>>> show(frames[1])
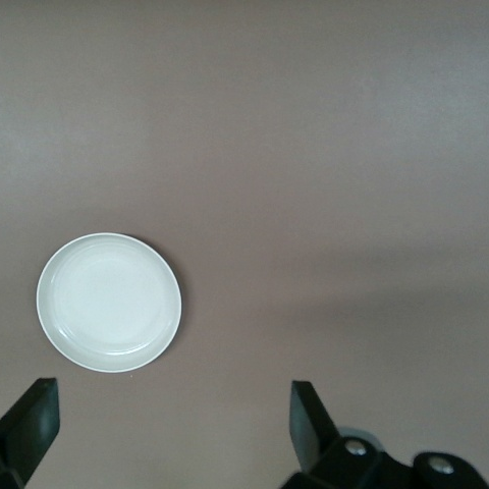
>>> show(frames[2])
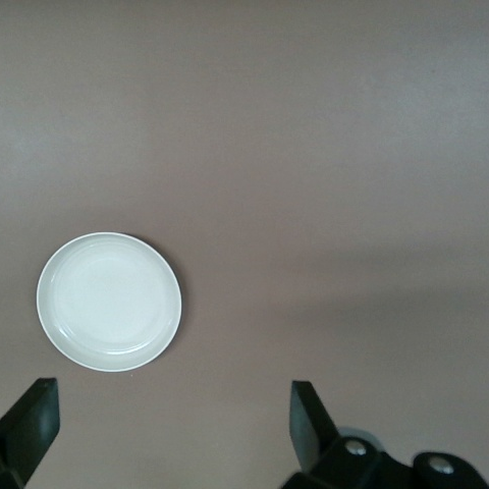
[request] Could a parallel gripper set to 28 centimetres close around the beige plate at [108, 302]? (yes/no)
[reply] yes
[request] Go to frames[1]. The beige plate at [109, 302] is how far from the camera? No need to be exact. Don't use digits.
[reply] fifty-six centimetres
